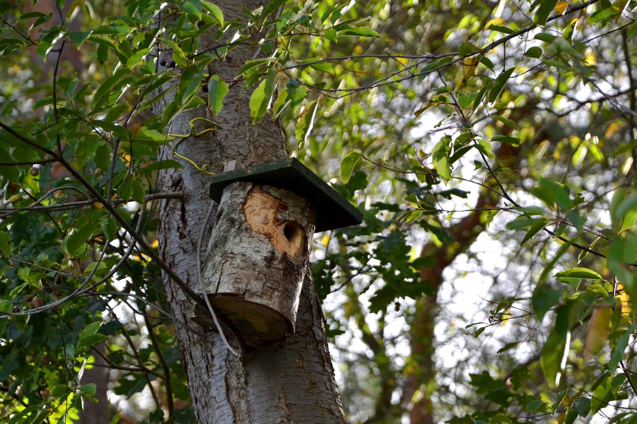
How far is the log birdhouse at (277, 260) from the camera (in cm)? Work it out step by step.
Opposite edges: (277, 160), (277, 340)
Actual size ~ 30.7 cm
Apparent size = 340 - 160 = 180 px
Focal length ~ 4610 px
Distance from the camera = focal length * actual size / apparent size = 4610 * 30.7 / 180 = 786.3 cm
